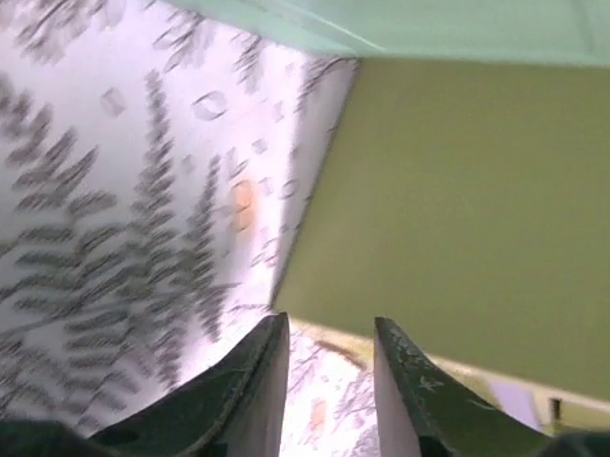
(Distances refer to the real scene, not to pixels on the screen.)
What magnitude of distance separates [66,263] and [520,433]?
85mm

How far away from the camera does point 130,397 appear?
5.26 inches

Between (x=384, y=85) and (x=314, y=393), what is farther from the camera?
(x=314, y=393)

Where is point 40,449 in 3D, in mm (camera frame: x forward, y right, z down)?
(34, -15, 13)

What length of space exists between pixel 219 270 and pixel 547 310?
88mm

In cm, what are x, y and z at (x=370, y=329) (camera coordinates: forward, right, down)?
(16.9, 1.9, 2.9)

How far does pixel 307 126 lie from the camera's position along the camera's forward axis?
182mm

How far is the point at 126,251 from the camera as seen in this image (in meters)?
0.125

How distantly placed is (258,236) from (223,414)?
89 millimetres

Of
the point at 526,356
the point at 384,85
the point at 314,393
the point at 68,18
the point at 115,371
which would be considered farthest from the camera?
the point at 314,393

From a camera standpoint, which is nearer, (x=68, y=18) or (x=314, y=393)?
(x=68, y=18)

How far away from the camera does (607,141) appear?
0.526 ft

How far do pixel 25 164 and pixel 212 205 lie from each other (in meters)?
0.052

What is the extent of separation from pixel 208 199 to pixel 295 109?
0.148ft

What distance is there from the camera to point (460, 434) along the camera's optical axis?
0.073 m

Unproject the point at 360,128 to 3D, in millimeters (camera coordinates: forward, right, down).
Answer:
(193, 19, -32)

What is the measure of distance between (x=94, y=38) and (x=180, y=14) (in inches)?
0.96

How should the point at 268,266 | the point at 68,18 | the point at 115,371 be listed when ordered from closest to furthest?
the point at 68,18 < the point at 115,371 < the point at 268,266

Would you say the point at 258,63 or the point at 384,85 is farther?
the point at 384,85

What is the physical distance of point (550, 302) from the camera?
15.3 cm

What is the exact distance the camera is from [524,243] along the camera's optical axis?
0.161m

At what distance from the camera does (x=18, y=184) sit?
0.102 meters

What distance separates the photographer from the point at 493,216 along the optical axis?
6.55 inches
